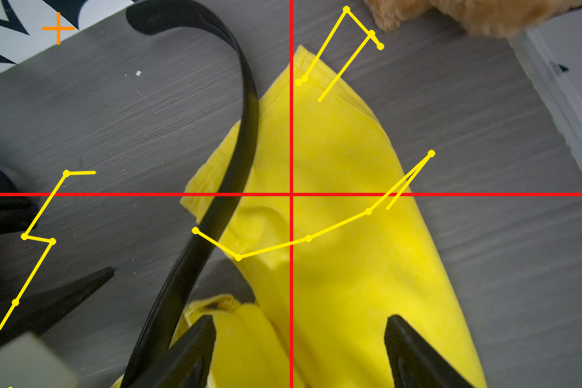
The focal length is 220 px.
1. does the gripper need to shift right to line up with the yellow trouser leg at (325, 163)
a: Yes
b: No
a
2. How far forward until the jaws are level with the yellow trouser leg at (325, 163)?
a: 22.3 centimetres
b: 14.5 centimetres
b
